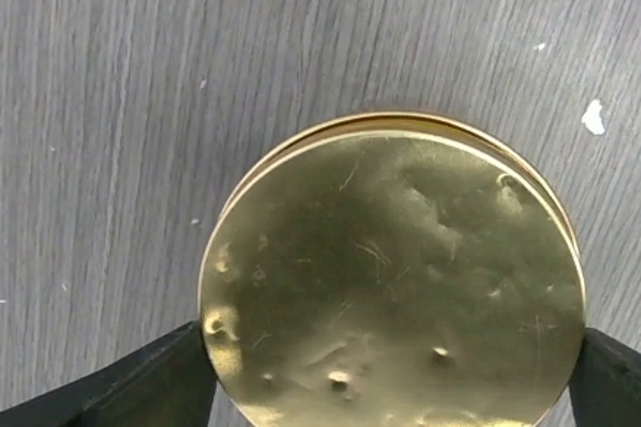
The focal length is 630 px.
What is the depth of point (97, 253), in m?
0.213
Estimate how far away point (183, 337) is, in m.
0.131
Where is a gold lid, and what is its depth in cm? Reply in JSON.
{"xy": [394, 290], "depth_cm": 13.0}
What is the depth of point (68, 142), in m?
0.200
